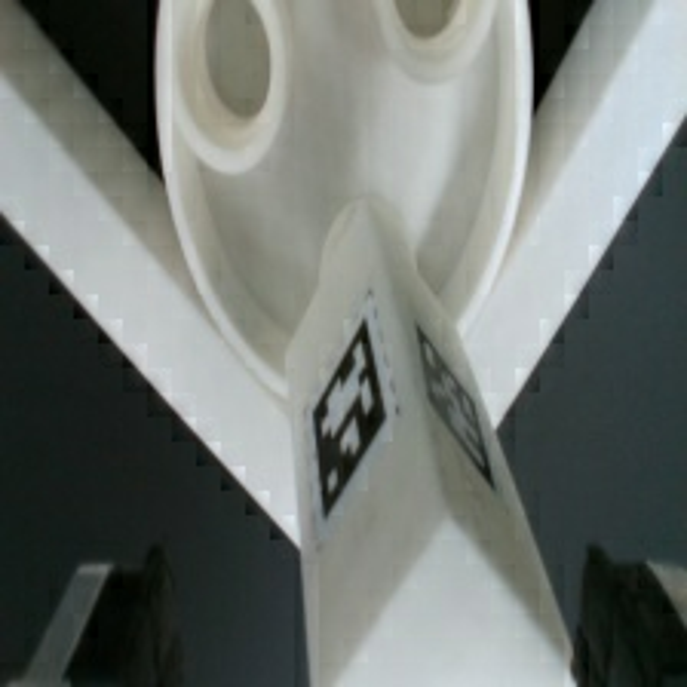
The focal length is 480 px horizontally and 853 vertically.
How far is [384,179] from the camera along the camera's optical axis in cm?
15.6

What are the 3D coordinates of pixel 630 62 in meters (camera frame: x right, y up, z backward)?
(0.075, 0.041, -0.129)

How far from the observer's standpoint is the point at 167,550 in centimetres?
19.8

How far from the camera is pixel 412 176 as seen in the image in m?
0.156

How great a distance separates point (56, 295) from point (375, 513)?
13.8 centimetres

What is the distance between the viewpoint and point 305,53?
5.80 inches

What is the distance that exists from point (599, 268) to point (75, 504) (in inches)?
8.09

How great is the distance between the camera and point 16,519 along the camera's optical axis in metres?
0.193

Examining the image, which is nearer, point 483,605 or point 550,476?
point 483,605

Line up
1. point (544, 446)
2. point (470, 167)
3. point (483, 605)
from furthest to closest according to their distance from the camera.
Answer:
point (544, 446) → point (470, 167) → point (483, 605)

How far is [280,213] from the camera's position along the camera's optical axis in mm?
158

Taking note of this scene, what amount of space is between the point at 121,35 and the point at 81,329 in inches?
2.44

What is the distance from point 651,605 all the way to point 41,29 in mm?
179

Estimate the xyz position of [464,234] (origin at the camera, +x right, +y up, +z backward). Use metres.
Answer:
(0.038, 0.019, -0.156)

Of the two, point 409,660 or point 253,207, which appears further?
point 253,207

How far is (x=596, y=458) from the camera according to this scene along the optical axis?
0.632ft

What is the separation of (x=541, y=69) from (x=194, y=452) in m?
0.146

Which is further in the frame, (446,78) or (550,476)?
(550,476)

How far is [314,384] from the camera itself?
123mm

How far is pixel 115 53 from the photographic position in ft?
0.507

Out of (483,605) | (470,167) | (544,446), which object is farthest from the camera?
(544,446)

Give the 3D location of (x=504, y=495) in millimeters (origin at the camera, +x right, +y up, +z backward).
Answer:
(33, -19, -104)

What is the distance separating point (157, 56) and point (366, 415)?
78 millimetres
